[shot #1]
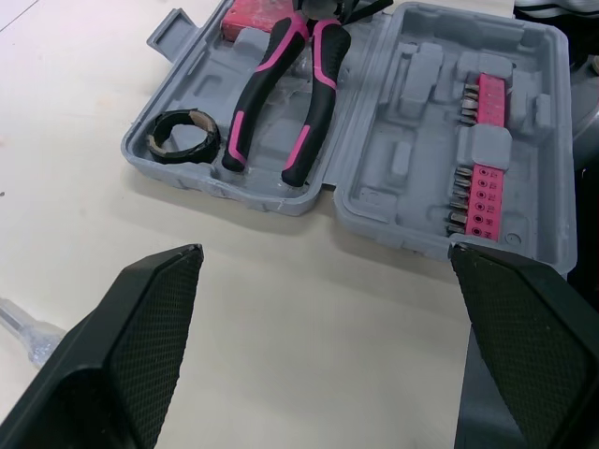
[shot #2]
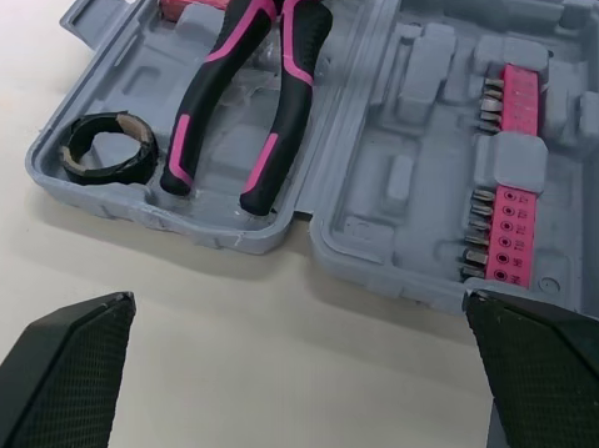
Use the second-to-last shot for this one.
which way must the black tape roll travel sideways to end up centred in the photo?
right
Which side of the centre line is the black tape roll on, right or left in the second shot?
left
